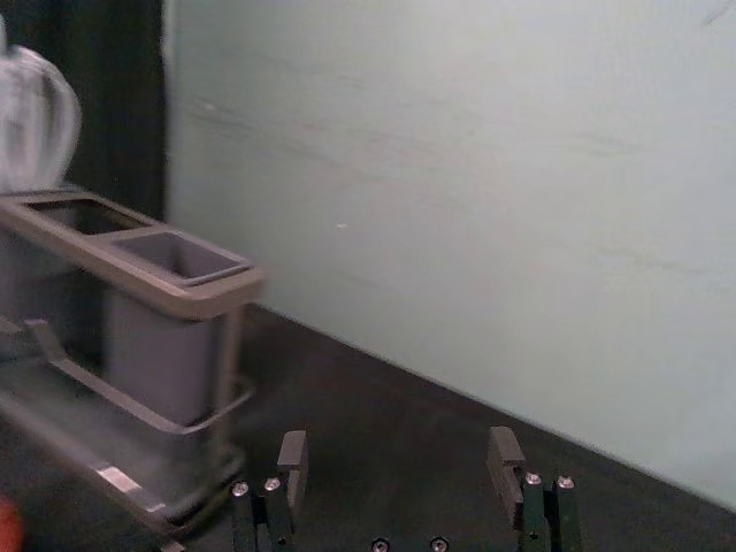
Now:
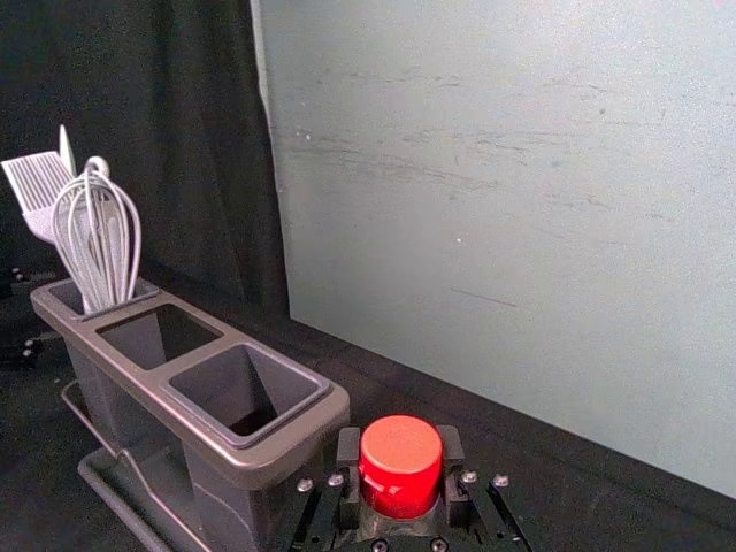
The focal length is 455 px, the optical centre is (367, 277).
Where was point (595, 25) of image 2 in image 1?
[472, 62]
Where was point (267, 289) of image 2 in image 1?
hidden
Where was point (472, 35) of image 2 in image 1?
[376, 45]
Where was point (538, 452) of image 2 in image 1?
[394, 386]
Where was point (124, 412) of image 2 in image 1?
[21, 301]
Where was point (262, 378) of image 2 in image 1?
[188, 259]
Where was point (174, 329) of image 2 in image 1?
[95, 221]
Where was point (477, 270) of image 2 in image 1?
[355, 255]
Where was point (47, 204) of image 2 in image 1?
out of view
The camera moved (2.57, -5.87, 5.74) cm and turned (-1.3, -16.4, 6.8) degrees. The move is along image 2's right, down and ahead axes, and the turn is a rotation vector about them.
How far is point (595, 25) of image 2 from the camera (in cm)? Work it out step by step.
Match in image 1: (472, 62)
Lens distortion: small
With the camera's turn undone = (472, 62) rotated by (1.3, 16.4, -6.8) degrees = (593, 4)
Shift in y = 4 - 25 = -21 px
Pixels from centre = 4 - 277 = -273 px
Depth = (focal length * move down - pixels from centre * move ahead) / shift = (455 * (-5.87) - (-273) * 5.74) / (-21) = (-2670.85 - (-1567.02)) / (-21) = -1103.83 / (-21) = 52.6 cm
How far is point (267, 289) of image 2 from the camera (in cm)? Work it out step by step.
Match in image 1: hidden, so can't triangulate
Estimated depth ~ 99.0 cm
